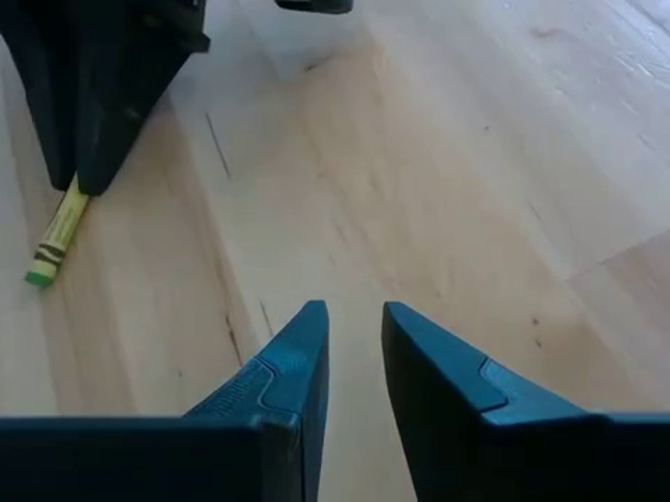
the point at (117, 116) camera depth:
175 millimeters.
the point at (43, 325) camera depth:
162 millimeters.
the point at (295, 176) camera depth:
169 millimeters.
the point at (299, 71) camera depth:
190 millimeters.
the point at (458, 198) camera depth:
154 millimeters.
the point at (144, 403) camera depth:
144 millimeters.
